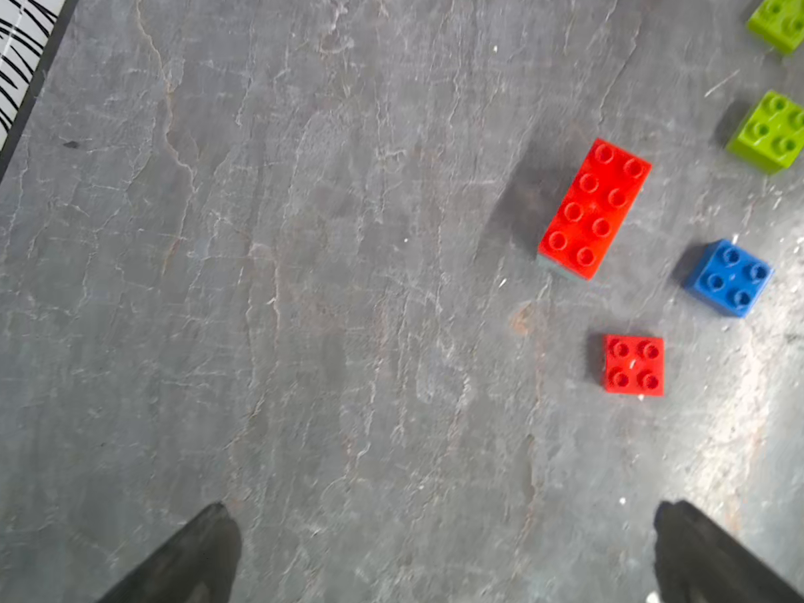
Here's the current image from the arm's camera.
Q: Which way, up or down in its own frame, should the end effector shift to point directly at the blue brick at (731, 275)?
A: down
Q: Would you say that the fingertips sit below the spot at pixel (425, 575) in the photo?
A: no
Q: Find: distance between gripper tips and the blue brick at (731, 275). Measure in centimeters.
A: 23.3 cm
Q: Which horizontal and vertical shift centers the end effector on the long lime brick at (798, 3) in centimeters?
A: 21.2 cm right, 9.8 cm up
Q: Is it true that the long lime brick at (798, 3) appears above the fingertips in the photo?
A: yes
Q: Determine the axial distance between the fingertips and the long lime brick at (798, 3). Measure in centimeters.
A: 24.4 cm
